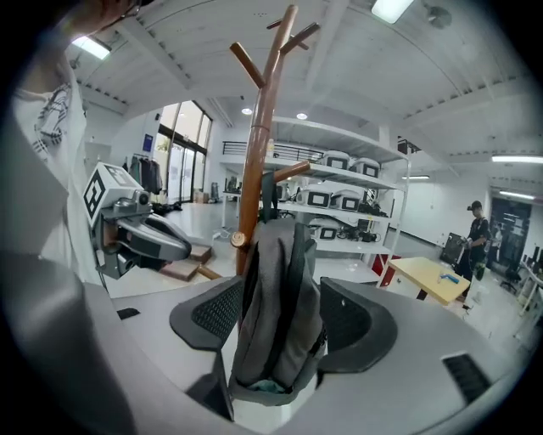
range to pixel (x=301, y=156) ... 6.9 m
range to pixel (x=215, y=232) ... 2.3 m
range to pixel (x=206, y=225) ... 2.6 m
